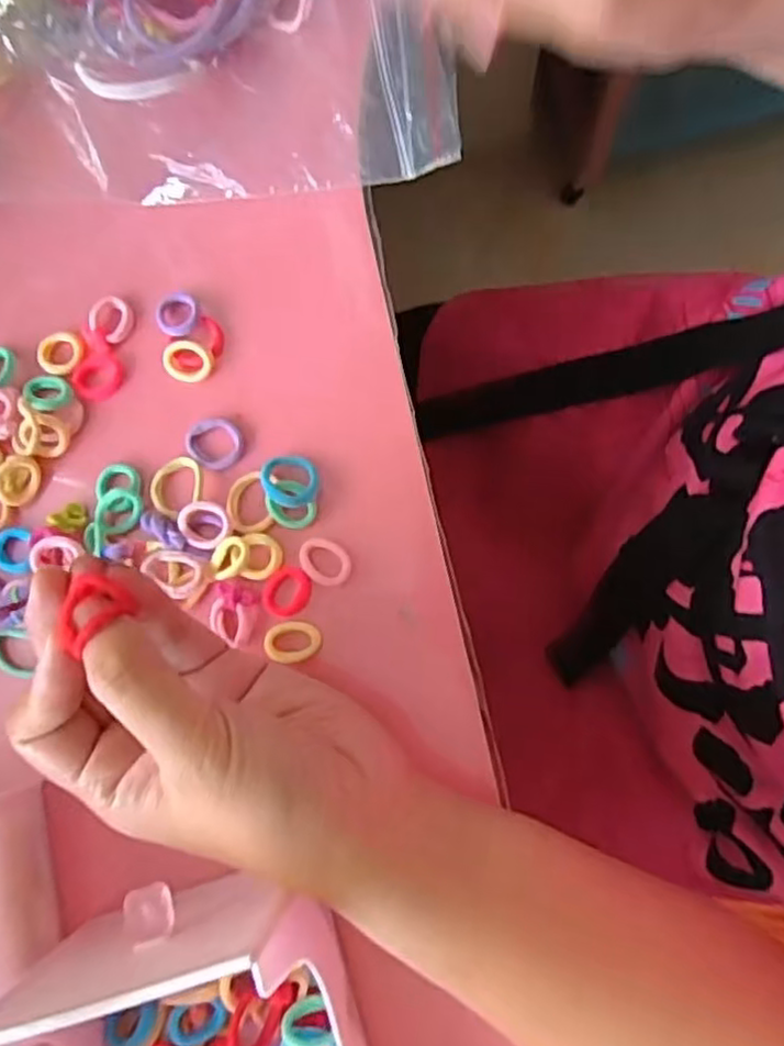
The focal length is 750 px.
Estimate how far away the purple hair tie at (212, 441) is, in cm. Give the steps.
Edge pixels: (186, 444), (245, 444)
True span ~ 2.5 cm
Span in pixels = 245 - 186 = 59 px
Distance from the camera = focal length * true span / span in pixels = 750 * 2.5 / 59 = 31.8 cm
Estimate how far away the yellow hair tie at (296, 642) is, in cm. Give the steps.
Edge pixels: (263, 641), (322, 641)
True span ~ 2.4 cm
Span in pixels = 322 - 263 = 59 px
Distance from the camera = focal length * true span / span in pixels = 750 * 2.4 / 59 = 30.5 cm
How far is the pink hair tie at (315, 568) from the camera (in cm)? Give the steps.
Edge pixels: (299, 561), (351, 561)
True span ~ 2.1 cm
Span in pixels = 351 - 299 = 52 px
Distance from the camera = focal length * true span / span in pixels = 750 * 2.1 / 52 = 30.3 cm
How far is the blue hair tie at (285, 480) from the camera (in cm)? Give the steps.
Edge pixels: (260, 481), (319, 481)
True span ~ 2.4 cm
Span in pixels = 319 - 260 = 59 px
Distance from the camera = focal length * true span / span in pixels = 750 * 2.4 / 59 = 30.5 cm
